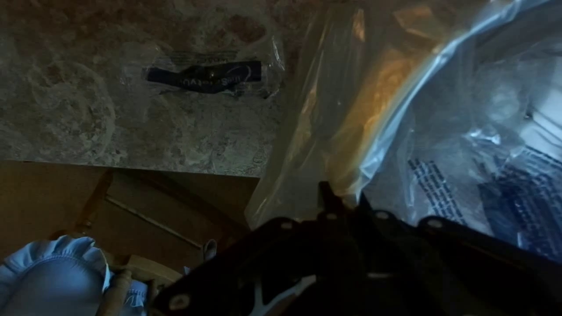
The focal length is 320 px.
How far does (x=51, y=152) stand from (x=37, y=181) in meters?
0.749

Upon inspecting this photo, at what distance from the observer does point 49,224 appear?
3.383 feet

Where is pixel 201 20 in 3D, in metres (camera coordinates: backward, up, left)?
(-0.355, 0.154, 0.090)

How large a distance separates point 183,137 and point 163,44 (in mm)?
109

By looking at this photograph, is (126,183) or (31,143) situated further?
(126,183)

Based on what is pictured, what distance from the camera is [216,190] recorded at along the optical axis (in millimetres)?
1010

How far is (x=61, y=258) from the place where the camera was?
58.0 centimetres

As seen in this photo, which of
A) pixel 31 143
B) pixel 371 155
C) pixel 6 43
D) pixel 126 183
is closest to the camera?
pixel 371 155

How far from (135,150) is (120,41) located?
0.415 ft

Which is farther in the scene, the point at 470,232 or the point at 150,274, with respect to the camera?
the point at 150,274

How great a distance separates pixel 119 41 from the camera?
355mm

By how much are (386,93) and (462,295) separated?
0.279 feet

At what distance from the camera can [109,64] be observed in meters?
0.363

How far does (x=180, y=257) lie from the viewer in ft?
2.931

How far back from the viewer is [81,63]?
0.360 metres

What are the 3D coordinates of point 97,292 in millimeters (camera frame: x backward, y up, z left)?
(-586, -240, 337)

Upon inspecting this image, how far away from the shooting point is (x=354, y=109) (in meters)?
0.147

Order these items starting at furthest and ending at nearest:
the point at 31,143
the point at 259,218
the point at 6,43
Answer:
the point at 31,143, the point at 6,43, the point at 259,218

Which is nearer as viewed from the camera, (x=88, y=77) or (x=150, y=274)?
(x=88, y=77)

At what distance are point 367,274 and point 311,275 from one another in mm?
41

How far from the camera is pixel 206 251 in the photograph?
2.618 feet

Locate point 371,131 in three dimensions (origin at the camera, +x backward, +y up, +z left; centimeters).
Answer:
(-13.9, 1.2, -3.8)

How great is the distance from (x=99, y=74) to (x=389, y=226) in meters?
0.370
